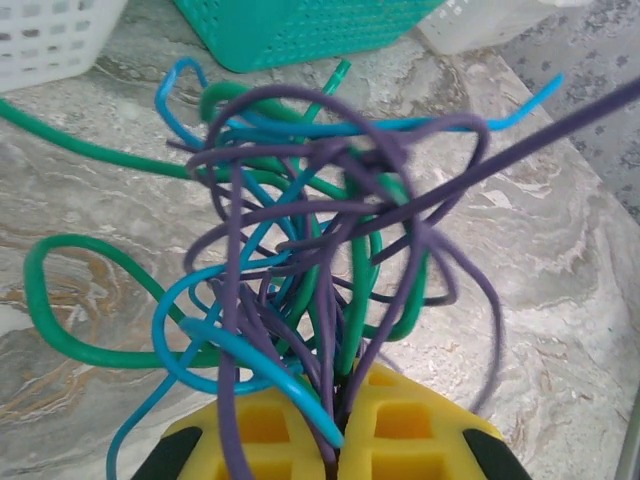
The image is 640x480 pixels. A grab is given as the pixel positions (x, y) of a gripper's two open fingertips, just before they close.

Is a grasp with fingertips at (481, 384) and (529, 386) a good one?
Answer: No

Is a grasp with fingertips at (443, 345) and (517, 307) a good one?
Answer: No

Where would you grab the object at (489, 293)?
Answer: [[445, 265], [519, 364]]

